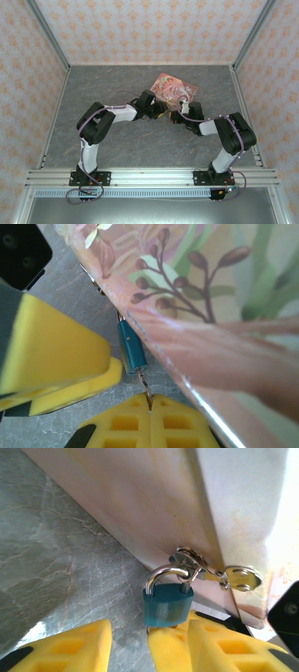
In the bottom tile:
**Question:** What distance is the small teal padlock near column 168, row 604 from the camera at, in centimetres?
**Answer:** 9.6 cm

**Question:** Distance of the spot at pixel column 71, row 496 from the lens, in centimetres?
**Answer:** 8.7 cm

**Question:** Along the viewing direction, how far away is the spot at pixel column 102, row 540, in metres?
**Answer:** 0.110 m

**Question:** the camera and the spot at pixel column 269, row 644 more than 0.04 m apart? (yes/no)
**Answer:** yes

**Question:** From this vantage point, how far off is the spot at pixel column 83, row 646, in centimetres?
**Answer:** 6.5 cm

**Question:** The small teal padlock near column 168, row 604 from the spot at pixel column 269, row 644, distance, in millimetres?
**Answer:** 46 mm

